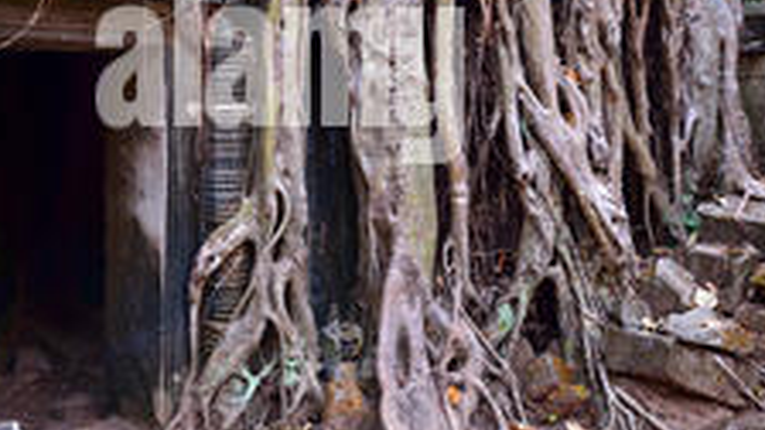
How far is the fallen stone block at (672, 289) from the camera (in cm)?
340.6
